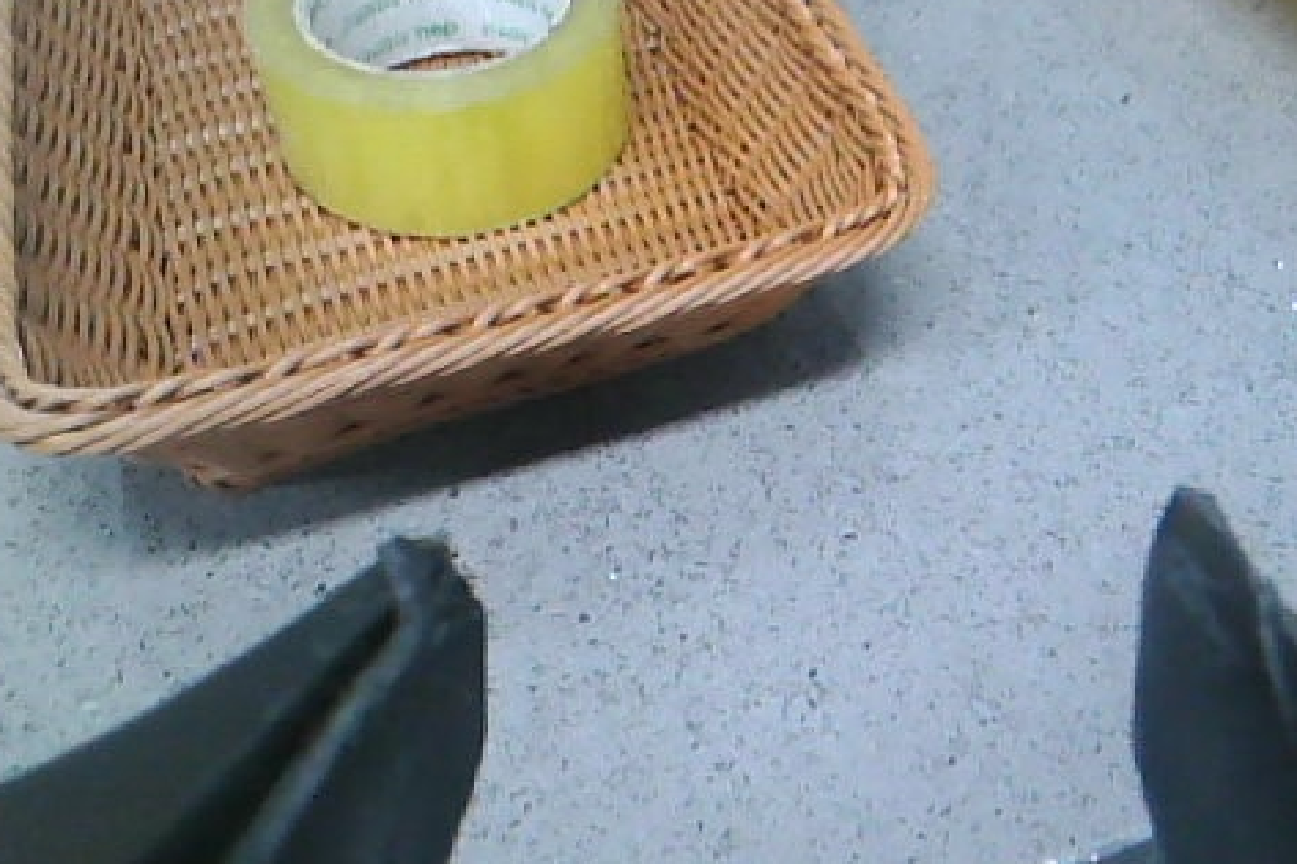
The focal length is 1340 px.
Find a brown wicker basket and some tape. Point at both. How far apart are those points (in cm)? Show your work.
Brown wicker basket: pixel (165, 305), depth ≈ 39.0 cm
Tape: pixel (464, 149), depth ≈ 38.6 cm
Gap in the image plane ≈ 9.7 cm
Depth gap = 39.0 − 38.6 = 0.4 cm
Total distance = √(gap in the image plane² + depth gap²) = √(9.7² + 0.4²) = 9.7 cm
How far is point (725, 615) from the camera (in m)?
0.34
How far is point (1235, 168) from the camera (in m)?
0.47
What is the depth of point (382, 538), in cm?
35.5
